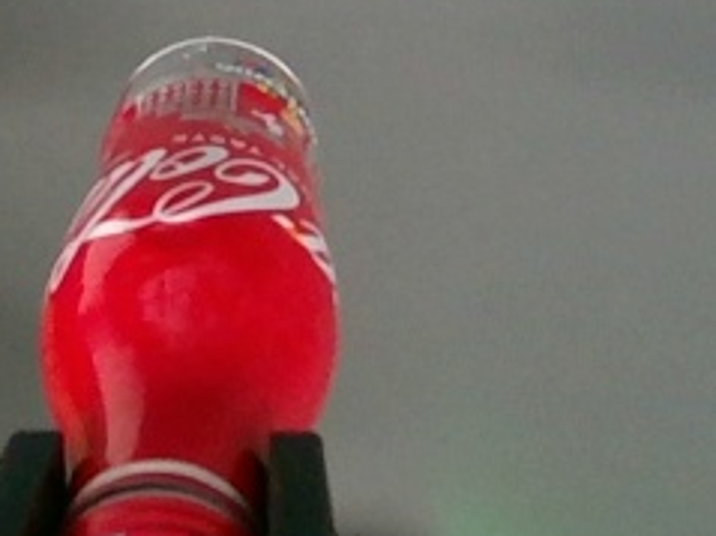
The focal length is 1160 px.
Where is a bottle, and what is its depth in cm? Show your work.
Pixel: (190, 324)
Edges: (50, 403), (319, 410)
Apparent span = √((319 − 50)² + (410 − 403)²) = 269 px
Actual span ≈ 4.0 cm
Depth = focal length × actual span / apparent span = 1160 × 4.0 / 269 = 17.2 cm
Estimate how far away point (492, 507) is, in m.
0.701
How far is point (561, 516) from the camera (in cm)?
70.6
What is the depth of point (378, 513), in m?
0.703
